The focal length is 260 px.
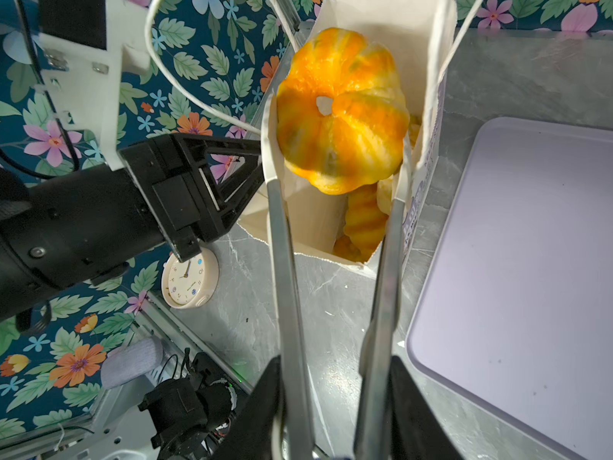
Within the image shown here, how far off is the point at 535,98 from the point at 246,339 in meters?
0.625

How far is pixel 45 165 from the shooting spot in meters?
0.460

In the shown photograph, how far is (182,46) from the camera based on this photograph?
53.7 centimetres

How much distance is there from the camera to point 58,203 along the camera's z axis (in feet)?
0.486

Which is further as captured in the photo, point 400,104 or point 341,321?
point 341,321

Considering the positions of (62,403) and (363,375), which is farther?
(62,403)

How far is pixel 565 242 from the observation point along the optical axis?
0.306m

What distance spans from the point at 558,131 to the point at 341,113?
413 millimetres

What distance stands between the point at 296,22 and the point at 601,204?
2.413ft

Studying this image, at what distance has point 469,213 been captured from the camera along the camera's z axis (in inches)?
14.48

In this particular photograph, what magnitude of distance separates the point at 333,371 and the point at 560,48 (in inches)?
23.76

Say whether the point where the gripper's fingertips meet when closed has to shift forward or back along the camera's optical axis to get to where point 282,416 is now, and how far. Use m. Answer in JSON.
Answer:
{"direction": "back", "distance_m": 0.020}

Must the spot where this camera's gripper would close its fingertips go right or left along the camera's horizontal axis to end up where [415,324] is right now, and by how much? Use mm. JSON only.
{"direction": "right", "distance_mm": 155}

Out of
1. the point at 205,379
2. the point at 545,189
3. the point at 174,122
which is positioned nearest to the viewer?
the point at 545,189

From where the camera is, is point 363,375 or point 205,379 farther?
point 205,379

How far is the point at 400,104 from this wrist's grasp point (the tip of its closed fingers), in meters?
0.122

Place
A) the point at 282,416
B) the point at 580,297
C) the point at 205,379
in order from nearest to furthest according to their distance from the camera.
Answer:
the point at 282,416, the point at 580,297, the point at 205,379

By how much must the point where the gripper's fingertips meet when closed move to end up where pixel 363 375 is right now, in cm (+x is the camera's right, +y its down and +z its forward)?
(0.8, -0.7, -1.7)

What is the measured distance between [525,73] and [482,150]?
0.469 ft

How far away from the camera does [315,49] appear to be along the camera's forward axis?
136 millimetres

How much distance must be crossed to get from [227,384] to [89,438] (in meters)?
0.197

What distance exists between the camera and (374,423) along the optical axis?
0.069 metres

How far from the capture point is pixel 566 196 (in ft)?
1.033

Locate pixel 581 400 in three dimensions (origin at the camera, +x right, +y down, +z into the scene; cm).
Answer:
(32.2, 18.8, 27.3)

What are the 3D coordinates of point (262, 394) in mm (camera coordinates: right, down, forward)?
(-12, 43, 76)

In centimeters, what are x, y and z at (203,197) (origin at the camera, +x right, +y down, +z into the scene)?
(-6.3, -1.9, 16.8)

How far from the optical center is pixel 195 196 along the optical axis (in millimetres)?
164
